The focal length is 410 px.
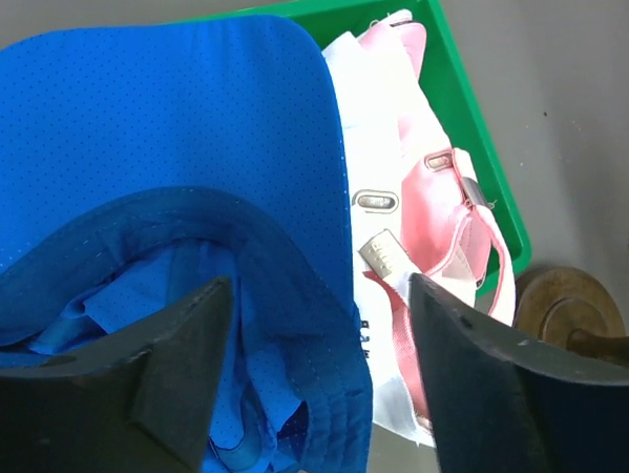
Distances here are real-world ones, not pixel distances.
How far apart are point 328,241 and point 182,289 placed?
0.233 ft

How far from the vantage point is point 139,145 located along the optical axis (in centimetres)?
17.9

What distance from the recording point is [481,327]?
0.095 m

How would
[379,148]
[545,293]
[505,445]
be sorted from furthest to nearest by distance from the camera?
[545,293], [379,148], [505,445]

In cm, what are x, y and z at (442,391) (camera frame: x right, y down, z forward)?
(3.4, 4.1, 10.7)

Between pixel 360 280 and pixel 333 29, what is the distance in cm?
21.8

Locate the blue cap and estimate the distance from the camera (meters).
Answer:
[153,116], 0.180 meters

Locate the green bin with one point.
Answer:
(467,146)

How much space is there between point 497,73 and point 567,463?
1.471ft

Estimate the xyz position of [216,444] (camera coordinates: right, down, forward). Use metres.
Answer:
(-0.038, 0.081, 0.160)

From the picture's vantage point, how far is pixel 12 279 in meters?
0.166

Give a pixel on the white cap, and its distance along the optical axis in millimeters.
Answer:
[378, 169], 193 millimeters

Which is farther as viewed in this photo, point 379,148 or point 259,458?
point 379,148

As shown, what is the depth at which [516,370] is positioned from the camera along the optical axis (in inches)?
2.65

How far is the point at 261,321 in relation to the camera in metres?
0.173

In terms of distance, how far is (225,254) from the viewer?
19.5 centimetres

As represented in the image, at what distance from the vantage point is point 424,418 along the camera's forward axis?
0.212 m

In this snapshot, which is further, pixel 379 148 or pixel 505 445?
pixel 379 148

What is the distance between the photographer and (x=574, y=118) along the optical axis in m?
0.467

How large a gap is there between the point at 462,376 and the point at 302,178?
3.87 inches
